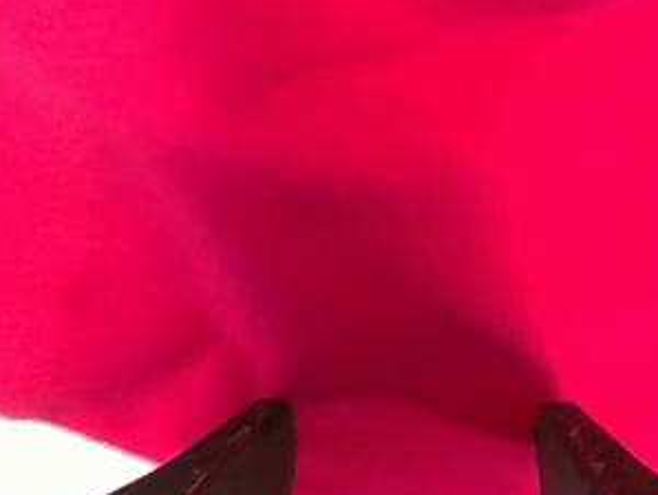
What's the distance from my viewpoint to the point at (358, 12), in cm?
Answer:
Depth: 12cm.
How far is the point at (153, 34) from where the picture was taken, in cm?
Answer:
It's roughly 12cm from the lens.
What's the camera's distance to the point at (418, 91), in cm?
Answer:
Roughly 12cm.
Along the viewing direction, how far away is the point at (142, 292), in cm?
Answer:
14cm, roughly.
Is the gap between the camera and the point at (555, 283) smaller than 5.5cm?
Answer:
no
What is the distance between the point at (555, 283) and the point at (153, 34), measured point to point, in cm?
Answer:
Best guess: 7cm.
